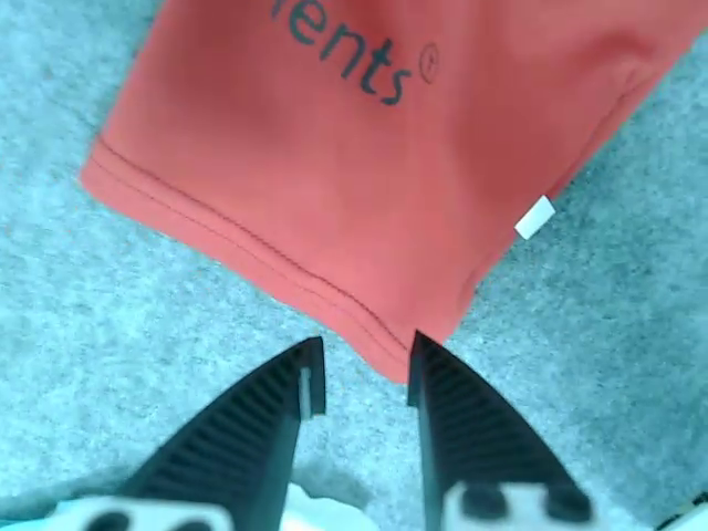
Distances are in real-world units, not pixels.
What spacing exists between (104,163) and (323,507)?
0.177 metres

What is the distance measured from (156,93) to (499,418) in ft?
0.455

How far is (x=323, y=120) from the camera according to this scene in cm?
16.6

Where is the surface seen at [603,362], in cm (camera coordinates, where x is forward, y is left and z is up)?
(20.9, -10.5, -4.0)

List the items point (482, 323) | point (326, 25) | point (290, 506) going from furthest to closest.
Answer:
1. point (290, 506)
2. point (482, 323)
3. point (326, 25)

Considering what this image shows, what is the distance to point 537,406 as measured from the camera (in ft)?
0.713

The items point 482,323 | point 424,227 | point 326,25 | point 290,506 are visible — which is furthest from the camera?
point 290,506

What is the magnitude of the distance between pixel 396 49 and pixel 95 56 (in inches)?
3.94

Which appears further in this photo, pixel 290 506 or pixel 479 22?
pixel 290 506

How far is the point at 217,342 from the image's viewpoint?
206mm

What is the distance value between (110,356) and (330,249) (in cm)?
10.7

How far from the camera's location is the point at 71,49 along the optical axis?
0.546 ft

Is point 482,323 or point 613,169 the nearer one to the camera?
point 613,169

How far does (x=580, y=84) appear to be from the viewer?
6.47 inches

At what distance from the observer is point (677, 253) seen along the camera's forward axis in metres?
0.191

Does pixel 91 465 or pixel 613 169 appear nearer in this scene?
pixel 613 169

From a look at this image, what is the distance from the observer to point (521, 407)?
0.714 ft

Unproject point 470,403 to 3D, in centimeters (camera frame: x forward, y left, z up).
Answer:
(10.2, -2.4, -2.8)

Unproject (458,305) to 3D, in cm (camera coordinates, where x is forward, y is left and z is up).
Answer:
(19.4, -4.1, -1.5)

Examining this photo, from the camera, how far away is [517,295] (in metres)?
0.198

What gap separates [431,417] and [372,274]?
0.090 meters

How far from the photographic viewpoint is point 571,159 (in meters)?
0.173

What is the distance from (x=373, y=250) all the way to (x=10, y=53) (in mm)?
140
